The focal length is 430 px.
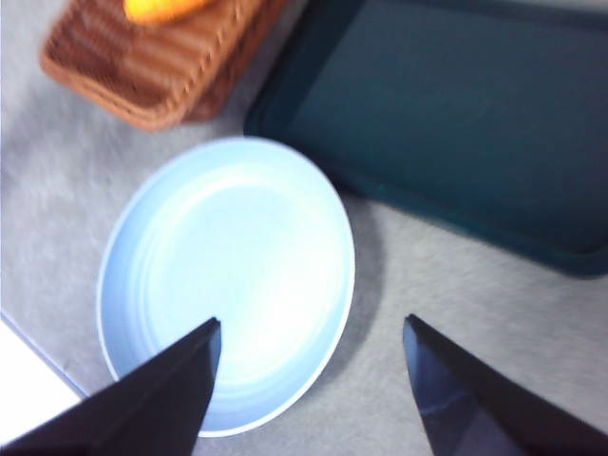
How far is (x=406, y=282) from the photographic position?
0.264 m

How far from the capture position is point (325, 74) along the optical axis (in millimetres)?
327

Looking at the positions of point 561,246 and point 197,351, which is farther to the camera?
point 561,246

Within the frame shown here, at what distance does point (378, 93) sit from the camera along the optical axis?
0.305 metres

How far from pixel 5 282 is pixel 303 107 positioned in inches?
12.60

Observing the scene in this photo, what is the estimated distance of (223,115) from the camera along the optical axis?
35.9cm

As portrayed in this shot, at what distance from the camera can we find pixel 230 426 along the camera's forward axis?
0.252 m

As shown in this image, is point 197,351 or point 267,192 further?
point 267,192

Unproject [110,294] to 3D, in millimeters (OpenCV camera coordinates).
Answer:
(-155, 53, 331)

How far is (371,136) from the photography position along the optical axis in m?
0.298

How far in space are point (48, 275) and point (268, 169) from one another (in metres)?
0.227

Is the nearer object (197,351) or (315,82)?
(197,351)

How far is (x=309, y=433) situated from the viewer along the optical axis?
26.1 centimetres

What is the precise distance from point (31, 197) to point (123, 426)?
1.396ft

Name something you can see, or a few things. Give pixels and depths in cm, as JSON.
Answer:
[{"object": "plate", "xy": [229, 279], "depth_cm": 31.0}, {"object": "basket", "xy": [157, 57], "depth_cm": 39.1}, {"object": "tray", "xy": [456, 114], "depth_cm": 27.9}]

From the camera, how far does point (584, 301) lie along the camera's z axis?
0.228 meters

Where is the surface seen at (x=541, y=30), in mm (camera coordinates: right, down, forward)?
(146, -125, 273)

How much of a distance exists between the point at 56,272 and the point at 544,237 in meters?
0.380
